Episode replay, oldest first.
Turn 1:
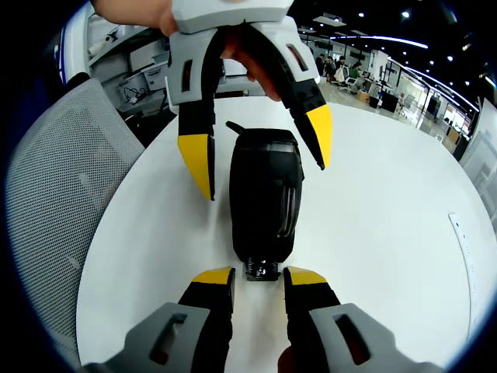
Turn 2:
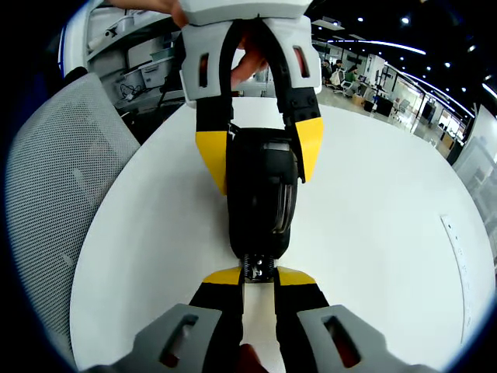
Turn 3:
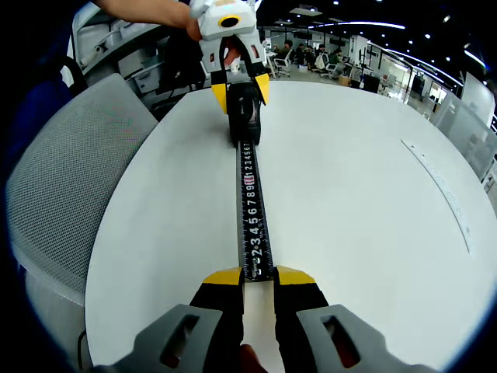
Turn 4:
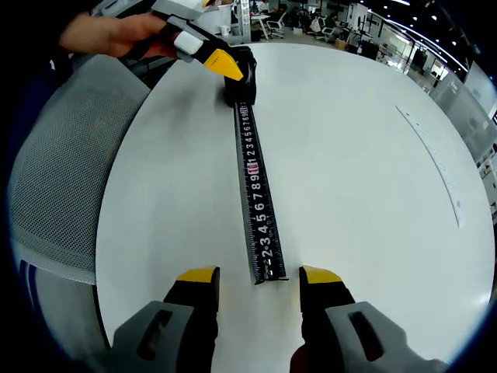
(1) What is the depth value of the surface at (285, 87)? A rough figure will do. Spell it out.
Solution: twenty-five centimetres
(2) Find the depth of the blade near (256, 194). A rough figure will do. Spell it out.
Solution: fourteen centimetres
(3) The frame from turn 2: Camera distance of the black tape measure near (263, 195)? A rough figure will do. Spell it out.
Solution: ten centimetres
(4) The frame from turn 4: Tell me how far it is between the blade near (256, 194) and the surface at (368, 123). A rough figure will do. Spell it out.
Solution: twenty-two centimetres
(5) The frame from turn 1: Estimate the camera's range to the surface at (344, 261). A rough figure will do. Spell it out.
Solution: thirteen centimetres
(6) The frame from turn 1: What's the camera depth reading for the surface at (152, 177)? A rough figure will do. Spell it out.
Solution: twenty-one centimetres
